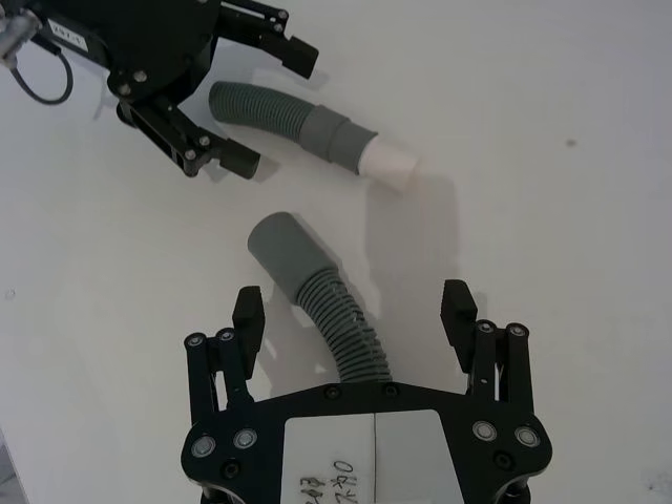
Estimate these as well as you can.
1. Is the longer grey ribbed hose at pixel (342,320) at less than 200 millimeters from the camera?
Yes.
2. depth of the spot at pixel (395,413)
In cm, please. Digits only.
10.9
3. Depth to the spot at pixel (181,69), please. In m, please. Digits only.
0.185
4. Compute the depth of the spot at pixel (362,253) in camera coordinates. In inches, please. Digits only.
7.8
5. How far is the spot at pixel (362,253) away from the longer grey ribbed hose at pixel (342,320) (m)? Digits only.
0.049
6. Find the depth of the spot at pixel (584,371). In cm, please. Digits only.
16.4
